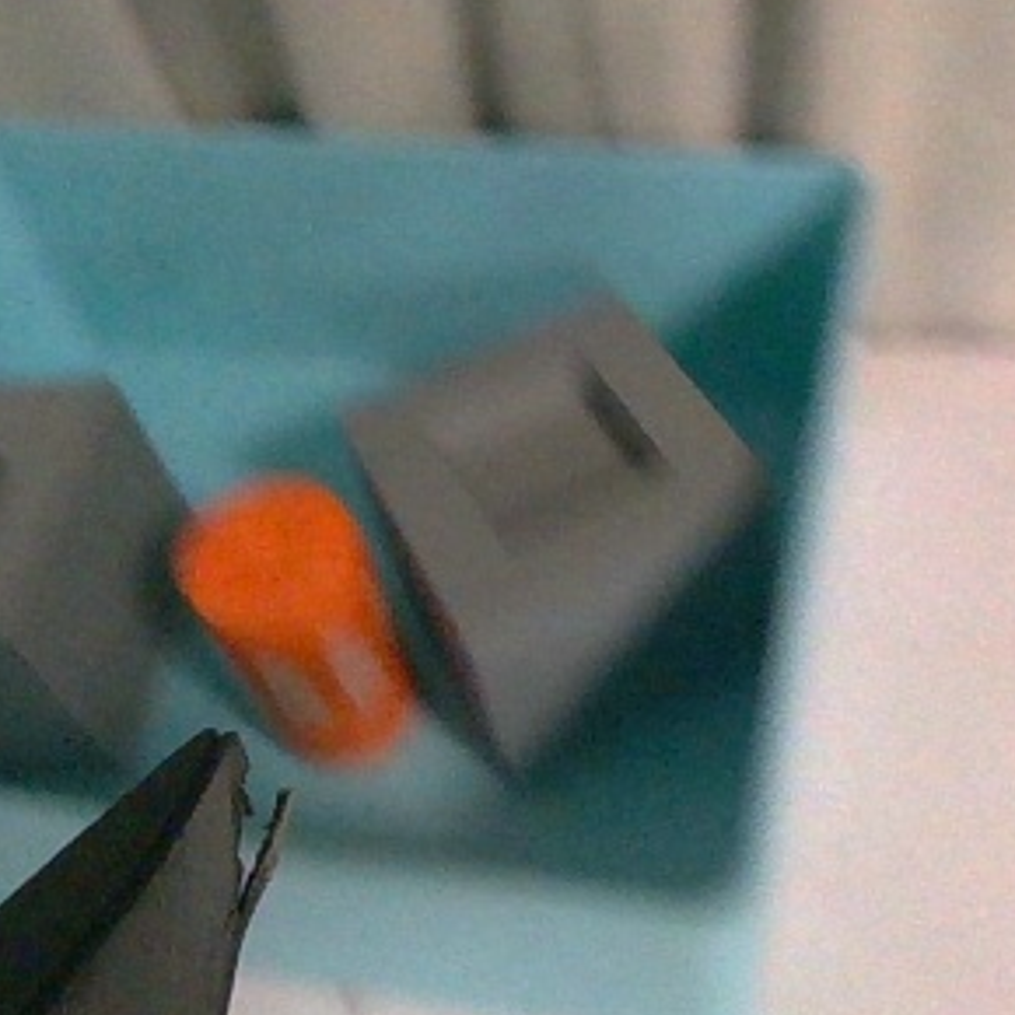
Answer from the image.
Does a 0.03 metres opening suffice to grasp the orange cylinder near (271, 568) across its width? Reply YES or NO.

NO

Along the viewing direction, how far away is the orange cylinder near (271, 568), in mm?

The orange cylinder near (271, 568) lies at roughly 345 millimetres from the camera.

